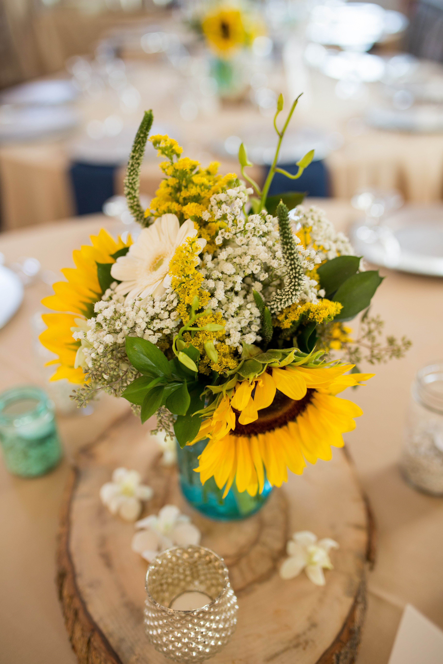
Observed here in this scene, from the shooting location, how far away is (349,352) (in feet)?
1.91

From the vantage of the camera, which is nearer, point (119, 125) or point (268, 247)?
point (268, 247)

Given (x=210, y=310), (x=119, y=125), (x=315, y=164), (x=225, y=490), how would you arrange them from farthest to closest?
1. (x=119, y=125)
2. (x=315, y=164)
3. (x=225, y=490)
4. (x=210, y=310)

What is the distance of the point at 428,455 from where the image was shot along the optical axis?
748 millimetres

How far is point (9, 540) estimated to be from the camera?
722 mm

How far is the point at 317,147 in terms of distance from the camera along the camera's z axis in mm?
1626

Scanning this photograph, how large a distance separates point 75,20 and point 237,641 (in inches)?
184

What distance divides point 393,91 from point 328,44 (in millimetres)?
2923

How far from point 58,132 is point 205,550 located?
1708mm

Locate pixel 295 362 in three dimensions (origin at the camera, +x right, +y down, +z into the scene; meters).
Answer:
(0.07, 0.03, 0.49)

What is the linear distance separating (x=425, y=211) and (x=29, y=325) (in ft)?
3.66

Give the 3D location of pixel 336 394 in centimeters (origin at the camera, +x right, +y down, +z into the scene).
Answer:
(18, 10, 77)

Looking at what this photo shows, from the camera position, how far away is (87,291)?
58 cm

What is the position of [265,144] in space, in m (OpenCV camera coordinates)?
(0.15, -0.64, 1.68)

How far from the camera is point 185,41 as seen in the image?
117 inches

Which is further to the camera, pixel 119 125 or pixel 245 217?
pixel 119 125

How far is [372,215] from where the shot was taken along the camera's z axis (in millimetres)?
1292

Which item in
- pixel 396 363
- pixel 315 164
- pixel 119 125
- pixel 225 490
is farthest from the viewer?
pixel 119 125

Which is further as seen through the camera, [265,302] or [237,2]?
[237,2]

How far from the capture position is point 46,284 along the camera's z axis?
120cm

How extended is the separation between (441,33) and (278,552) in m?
3.49

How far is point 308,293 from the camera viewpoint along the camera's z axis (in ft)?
1.65

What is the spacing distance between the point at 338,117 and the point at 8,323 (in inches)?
60.4
